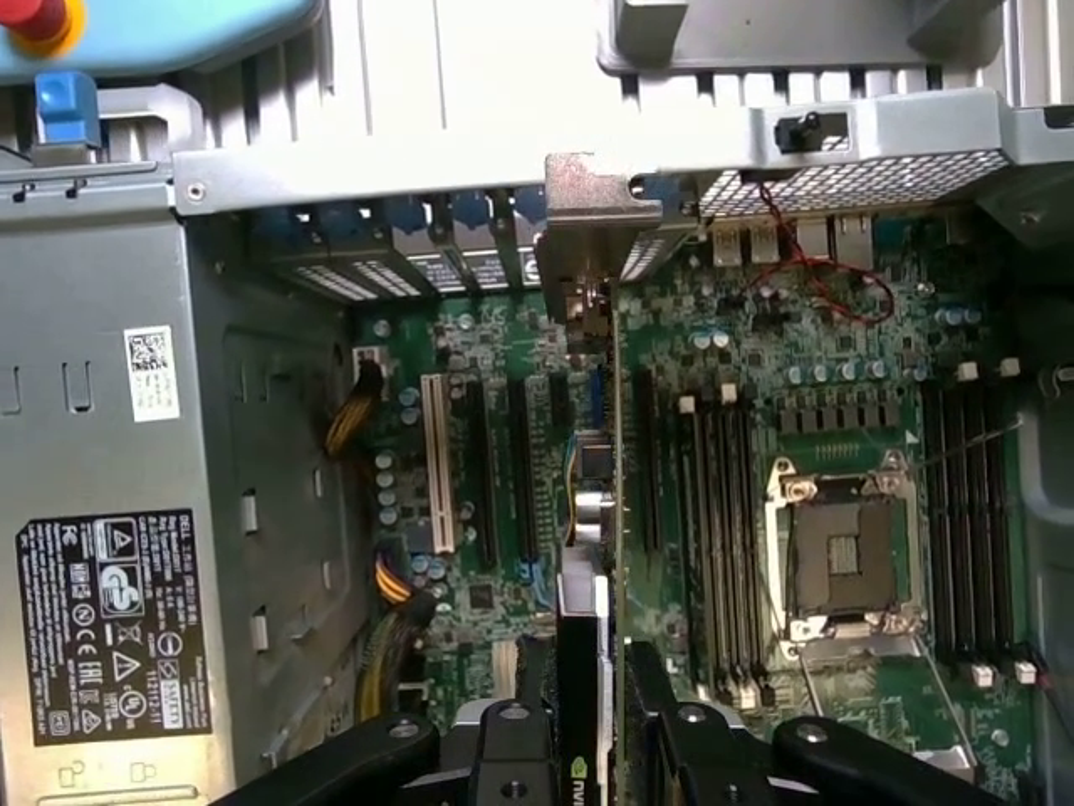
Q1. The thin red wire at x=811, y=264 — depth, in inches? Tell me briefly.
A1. Roughly 12.6 inches.

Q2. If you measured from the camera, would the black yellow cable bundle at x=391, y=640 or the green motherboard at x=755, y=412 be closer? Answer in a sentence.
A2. I'd say the black yellow cable bundle.

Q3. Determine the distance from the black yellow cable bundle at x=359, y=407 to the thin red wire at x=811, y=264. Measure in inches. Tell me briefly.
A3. approx 8.8 inches

